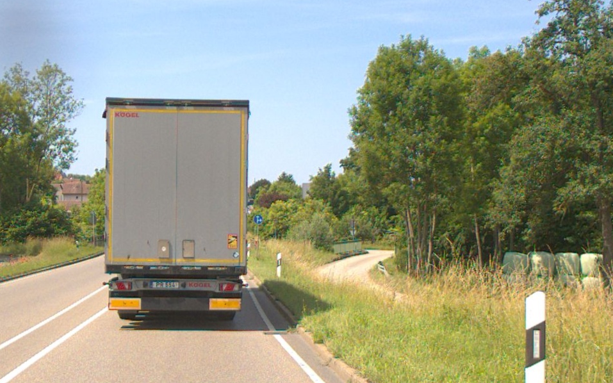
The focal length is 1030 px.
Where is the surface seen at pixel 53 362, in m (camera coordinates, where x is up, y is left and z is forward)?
(-2.10, 3.25, 13.01)

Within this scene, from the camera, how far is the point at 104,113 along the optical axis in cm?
1769

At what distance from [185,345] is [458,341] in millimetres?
4554

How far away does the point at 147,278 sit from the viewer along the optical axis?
20378 mm

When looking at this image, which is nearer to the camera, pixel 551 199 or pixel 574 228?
pixel 551 199

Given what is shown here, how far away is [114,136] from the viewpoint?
57.5ft

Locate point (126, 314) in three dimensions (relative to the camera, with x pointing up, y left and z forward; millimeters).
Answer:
(-2282, 3510, 19937)

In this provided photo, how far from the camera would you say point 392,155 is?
55.8 m

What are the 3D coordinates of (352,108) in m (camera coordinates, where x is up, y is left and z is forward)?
(4.35, -2.52, 58.17)

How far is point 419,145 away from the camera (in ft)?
185

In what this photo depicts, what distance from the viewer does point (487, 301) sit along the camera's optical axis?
49.8ft

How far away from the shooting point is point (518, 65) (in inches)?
1973

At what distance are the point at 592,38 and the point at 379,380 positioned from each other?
3924 cm

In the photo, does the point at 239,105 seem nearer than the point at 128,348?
No

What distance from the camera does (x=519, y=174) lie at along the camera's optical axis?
48.9 meters

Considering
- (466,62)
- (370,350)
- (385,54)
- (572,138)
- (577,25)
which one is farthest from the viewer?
(466,62)

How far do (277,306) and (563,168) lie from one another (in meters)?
25.9

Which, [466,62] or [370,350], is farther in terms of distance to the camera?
[466,62]

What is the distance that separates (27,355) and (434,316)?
6.19 metres

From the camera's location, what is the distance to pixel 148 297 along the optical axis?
18376 millimetres

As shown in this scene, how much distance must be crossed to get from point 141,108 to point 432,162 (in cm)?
4002

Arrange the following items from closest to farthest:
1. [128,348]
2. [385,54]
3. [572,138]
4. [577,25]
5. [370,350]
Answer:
[370,350] → [128,348] → [572,138] → [577,25] → [385,54]

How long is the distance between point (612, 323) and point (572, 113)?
116ft
